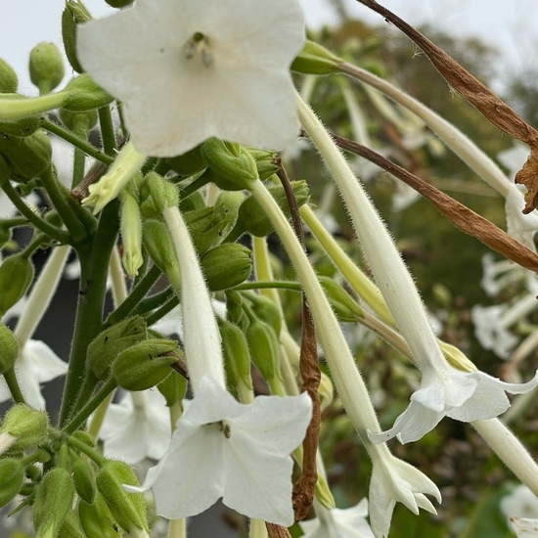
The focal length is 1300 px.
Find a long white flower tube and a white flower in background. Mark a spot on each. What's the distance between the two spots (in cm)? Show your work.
Long white flower tube: at (196, 307), depth ≈ 32.6 cm
White flower in background: at (231, 456), depth ≈ 31.4 cm
Difference across the image ≈ 3.7 cm
Depth difference = 32.6 − 31.4 = 1.2 cm
Straight-line distance = √(difference across the image² + depth difference²) = √(3.7² + 1.2²) = 3.9 cm
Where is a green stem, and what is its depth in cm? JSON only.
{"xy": [89, 300], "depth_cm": 41.3}
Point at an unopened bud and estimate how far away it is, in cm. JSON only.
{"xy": [131, 232], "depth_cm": 34.7}
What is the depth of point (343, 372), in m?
0.36
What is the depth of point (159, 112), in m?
0.31
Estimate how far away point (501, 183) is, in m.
0.42
